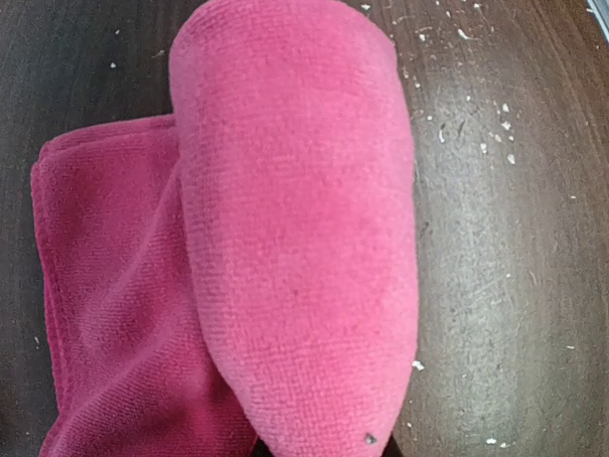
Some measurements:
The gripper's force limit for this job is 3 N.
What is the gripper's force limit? 3 N
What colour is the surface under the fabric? The surface is dark brown.
Tell me the along-axis distance from the gripper's tips to the spot near (103, 276). approximately 0.7 inches
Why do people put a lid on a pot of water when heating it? A lid keeps heat in, so the water boils sooner.
What's the image-vertical offset of the spot near (103, 276) from the gripper's line in the wrist camera? up: 1.2 inches
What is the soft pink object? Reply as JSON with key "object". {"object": "cloth"}
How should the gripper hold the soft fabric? Pinch it firmly and lift slowly.
